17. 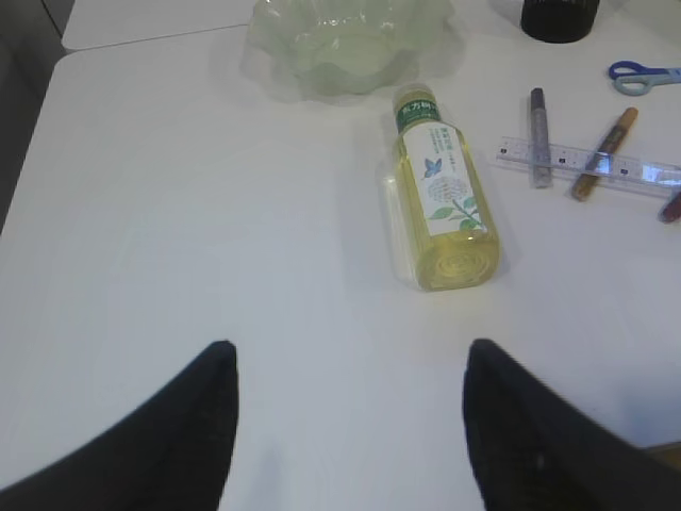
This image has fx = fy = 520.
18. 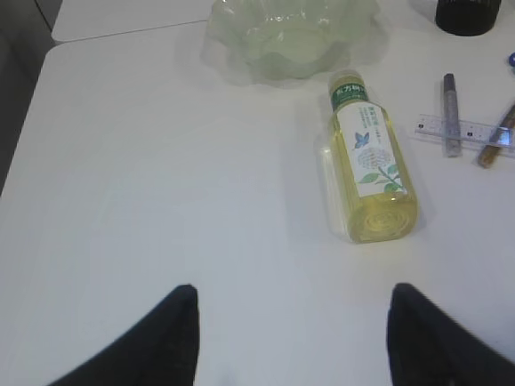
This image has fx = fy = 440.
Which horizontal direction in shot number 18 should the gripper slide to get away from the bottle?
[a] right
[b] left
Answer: b
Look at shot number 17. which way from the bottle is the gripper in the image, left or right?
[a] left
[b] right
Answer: a
